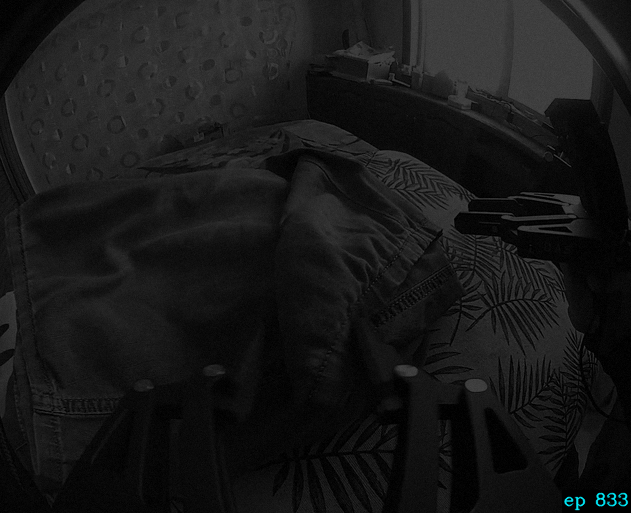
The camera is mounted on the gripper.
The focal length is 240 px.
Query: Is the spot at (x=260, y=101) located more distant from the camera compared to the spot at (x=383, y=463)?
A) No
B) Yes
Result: B
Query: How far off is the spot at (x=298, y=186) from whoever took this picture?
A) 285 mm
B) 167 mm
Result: B
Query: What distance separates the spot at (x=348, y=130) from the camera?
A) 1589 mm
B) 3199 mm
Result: A
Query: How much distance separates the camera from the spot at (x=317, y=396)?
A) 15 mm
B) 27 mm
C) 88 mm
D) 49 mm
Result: C
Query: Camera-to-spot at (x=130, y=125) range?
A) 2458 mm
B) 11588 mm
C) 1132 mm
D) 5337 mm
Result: C
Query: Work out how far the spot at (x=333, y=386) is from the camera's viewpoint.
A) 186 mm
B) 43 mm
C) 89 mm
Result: C
